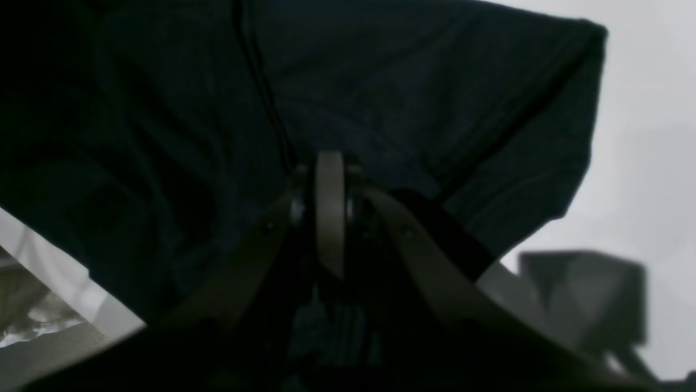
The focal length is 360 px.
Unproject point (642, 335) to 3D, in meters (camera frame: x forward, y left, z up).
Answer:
(0.166, -0.134, -0.064)

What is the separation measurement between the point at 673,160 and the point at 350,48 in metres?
0.158

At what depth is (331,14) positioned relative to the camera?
0.188 metres

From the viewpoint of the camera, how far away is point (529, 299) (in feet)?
0.583

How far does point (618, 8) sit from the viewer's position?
16.9 centimetres

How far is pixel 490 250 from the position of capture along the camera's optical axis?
0.165 metres

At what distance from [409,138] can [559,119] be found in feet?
0.217

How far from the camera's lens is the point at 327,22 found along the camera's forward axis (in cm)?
18.8

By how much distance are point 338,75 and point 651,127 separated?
0.484 feet

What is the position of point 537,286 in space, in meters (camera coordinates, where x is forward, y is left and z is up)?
(0.178, -0.092, -0.044)

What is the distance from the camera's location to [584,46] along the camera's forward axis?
169 millimetres

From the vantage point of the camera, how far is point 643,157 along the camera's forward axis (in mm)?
166

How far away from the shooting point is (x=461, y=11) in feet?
0.597

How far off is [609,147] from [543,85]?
4.6 centimetres
